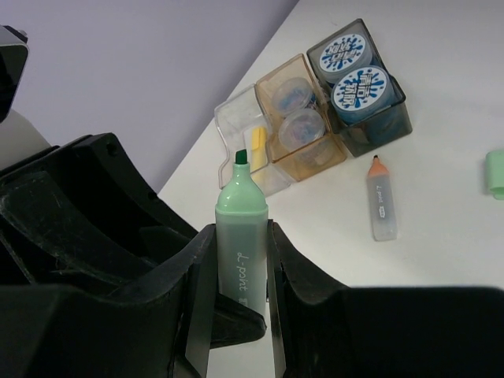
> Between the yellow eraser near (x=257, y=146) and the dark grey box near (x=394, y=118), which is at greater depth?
It's the yellow eraser.
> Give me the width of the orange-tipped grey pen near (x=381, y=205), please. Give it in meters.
Best guess: 0.025 m.
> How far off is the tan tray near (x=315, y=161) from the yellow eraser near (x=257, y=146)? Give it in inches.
Roughly 4.6 in.
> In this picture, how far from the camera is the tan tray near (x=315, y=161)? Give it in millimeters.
The depth is 390 mm.
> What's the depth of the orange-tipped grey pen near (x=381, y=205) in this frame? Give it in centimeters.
That's 33.4 cm.
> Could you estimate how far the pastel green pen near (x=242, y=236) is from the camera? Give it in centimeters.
It's about 13.5 cm away.
